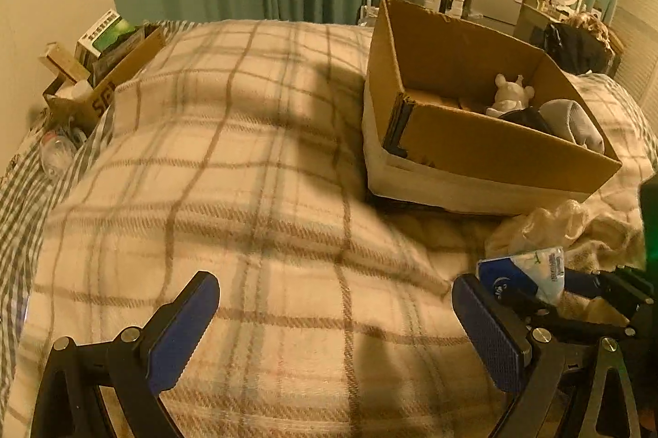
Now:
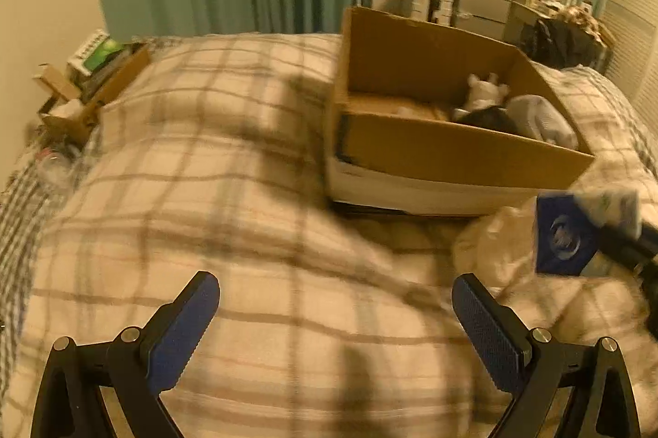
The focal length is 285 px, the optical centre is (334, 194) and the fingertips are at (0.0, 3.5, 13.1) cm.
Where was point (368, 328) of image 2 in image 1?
[411, 329]
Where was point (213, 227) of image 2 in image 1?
[253, 219]
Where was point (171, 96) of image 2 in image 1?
[195, 77]
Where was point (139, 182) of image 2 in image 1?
[158, 168]
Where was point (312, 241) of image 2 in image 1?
[358, 237]
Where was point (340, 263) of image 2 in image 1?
[384, 260]
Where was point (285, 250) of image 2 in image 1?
[330, 246]
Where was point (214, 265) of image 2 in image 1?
[253, 262]
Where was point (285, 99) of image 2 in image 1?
[317, 86]
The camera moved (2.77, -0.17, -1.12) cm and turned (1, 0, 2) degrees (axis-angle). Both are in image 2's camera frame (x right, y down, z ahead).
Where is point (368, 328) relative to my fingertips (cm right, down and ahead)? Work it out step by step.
Same point in image 1: (411, 329)
Lens distortion: too large to triangulate
Estimated depth ≈ 15.4 cm
Right of the camera ≈ 2.0 cm
Down from the camera ≈ 7.9 cm
From the fingertips = (right, down, depth) - fingertips = (2.0, 7.9, 15.4) - (0.0, 3.5, 13.1) = (2.0, 4.4, 2.3) cm
Is that point where the fingertips would close? no
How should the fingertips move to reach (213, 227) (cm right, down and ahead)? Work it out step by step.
Same point in image 1: (253, 219)
Lens distortion: too large to triangulate
Estimated depth ≈ 15.3 cm
Right of the camera ≈ -7.0 cm
Down from the camera ≈ 1.9 cm
From the fingertips = (right, down, depth) - fingertips = (-7.0, 1.9, 15.3) - (0.0, 3.5, 13.1) = (-7.0, -1.6, 2.2) cm
Is that point where the fingertips would close? no
